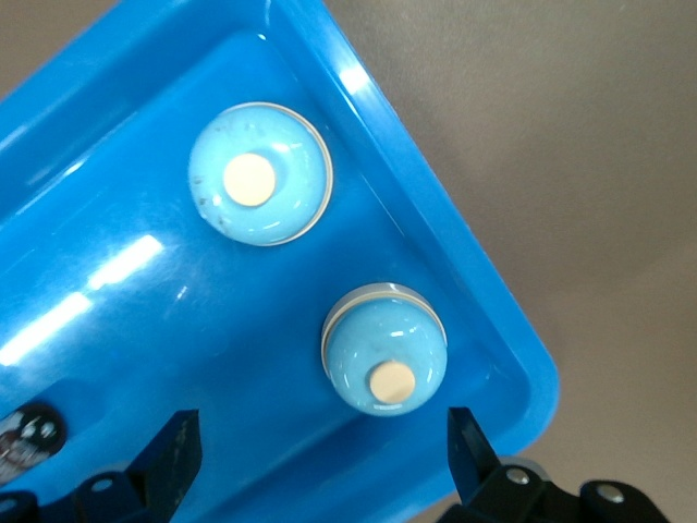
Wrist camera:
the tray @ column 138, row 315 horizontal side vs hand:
Left
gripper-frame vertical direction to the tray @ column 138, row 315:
Up
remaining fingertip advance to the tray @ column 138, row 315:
5.9 centimeters
